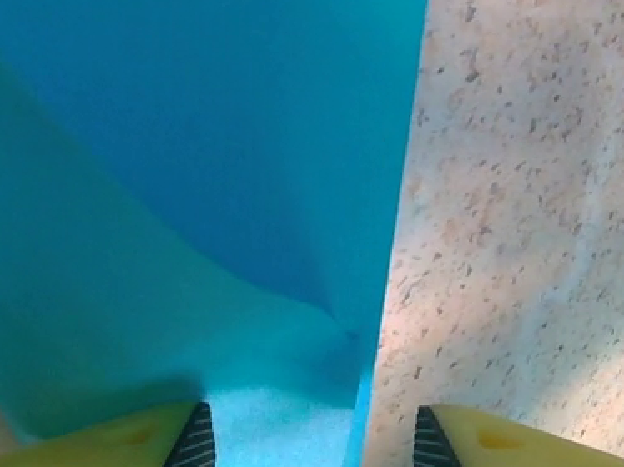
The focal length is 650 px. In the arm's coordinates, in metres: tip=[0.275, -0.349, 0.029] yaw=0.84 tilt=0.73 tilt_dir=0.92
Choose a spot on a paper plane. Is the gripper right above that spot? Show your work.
Paper plane: at (156, 77)
Where the gripper would land: (252, 380)
Error right in the image ≈ -0.011 m
Error up in the image ≈ 0.051 m
Image right, in the arm's axes = (cos(yaw), sin(yaw)) = (cos(0.84), sin(0.84)) = (0.667, 0.745)
Image up, in the arm's axes = (-sin(yaw), cos(yaw)) = (-0.745, 0.667)
Move = error right · image right + error up · image up = -0.011 · (0.667, 0.745) + 0.051 · (-0.745, 0.667) = (-0.045, 0.026) m
Goal = tip + move = (0.275, -0.349) + (-0.045, 0.026) = (0.230, -0.323) m
Length of the move = √((-0.045)² + 0.026²) = 0.052 m
Lined up (within 0.02 m)? 0.052 ≥ 0.02, so no
